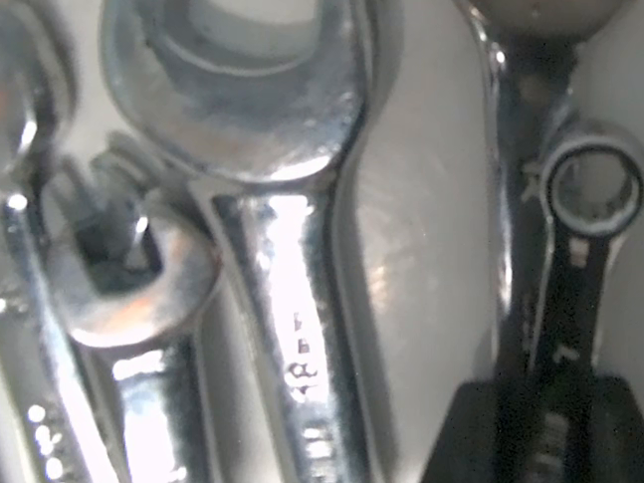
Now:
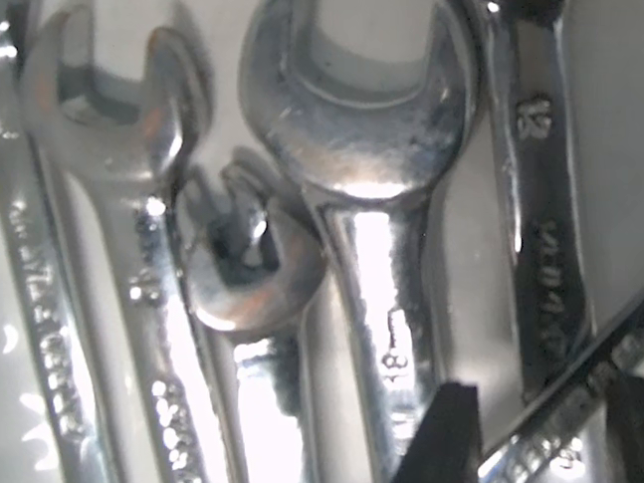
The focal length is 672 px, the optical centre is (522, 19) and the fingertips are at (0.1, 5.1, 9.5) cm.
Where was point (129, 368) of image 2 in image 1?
[2, 393]
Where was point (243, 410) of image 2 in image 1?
[129, 437]
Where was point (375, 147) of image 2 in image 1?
[265, 122]
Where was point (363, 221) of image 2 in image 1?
[258, 209]
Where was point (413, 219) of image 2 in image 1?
[319, 203]
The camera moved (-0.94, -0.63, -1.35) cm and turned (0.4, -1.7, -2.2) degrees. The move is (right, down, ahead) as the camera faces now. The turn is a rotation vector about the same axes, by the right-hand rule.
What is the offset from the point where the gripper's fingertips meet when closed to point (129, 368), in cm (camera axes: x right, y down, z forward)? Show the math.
Same point in image 1: (2, 393)
Lens distortion: small
Corrected for the turn = (2, 393) rotated by (-0.4, 1.7, 2.2) degrees = (18, 371)
Shift in x = 18 - 129 = -111 px
Pixels from centre = 18 - 522 = -504 px
Depth = (focal length * move right - pixels from centre * move ahead) / shift = (672 * (-0.94) - (-504) * (-1.35)) / (-111) = (-631.68 - 680.4) / (-111) = -1312.08 / (-111) = 11.8 cm
Right of the camera ≈ -6.9 cm
Down from the camera ≈ 5.7 cm
From the fingertips = (right, down, depth) - fingertips = (-6.9, 5.7, 11.8) - (0.1, 5.1, 9.5) = (-7.0, 0.6, 2.3) cm
Is that point where the fingertips would close? no
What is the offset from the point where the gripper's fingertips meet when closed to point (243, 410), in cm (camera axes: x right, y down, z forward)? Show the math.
Same point in image 1: (129, 437)
Lens distortion: small
Corrected for the turn = (129, 437) rotated by (-0.4, 1.7, 2.2) degrees = (138, 421)
Shift in x = 138 - 243 = -105 px
Pixels from centre = 138 - 522 = -384 px
Depth = (focal length * move right - pixels from centre * move ahead) / shift = (672 * (-0.94) - (-384) * (-1.35)) / (-105) = (-631.68 - 518.4) / (-105) = -1150.08 / (-105) = 11.0 cm
Right of the camera ≈ -4.6 cm
Down from the camera ≈ 6.0 cm
From the fingertips = (right, down, depth) - fingertips = (-4.6, 6.0, 11.0) - (0.1, 5.1, 9.5) = (-4.7, 0.9, 1.5) cm
Is that point where the fingertips would close? maybe
